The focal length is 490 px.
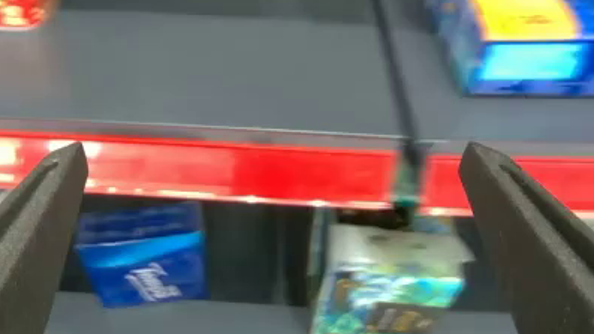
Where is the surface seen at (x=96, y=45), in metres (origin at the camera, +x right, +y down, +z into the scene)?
(-0.156, -0.095, 0.369)

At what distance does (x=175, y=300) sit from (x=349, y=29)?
462 millimetres

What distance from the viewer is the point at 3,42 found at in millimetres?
363

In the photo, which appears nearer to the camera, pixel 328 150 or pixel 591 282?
pixel 591 282

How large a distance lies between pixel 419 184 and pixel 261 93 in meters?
0.122

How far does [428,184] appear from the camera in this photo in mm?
326

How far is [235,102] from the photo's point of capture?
336mm

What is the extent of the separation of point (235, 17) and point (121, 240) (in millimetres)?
307

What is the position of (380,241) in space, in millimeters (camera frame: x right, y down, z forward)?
(86, 79, 530)

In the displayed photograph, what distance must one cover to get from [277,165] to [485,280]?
55.8 cm

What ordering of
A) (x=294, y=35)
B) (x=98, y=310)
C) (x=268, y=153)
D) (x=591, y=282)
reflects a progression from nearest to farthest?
(x=591, y=282), (x=268, y=153), (x=294, y=35), (x=98, y=310)

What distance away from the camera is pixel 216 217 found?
30.73 inches

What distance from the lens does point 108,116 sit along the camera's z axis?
31.6cm

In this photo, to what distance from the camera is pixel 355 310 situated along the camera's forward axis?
22.64 inches

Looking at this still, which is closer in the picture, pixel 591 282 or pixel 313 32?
pixel 591 282

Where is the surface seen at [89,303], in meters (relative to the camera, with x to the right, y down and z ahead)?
(-0.296, 0.195, 0.666)

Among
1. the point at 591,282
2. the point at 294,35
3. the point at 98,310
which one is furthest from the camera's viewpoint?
the point at 98,310

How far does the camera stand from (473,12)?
35.0 cm

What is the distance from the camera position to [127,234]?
0.571 m

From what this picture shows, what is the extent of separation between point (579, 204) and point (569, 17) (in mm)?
121

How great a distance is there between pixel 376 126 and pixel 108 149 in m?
0.174

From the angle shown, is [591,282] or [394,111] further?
[394,111]

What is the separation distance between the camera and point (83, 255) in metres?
0.566
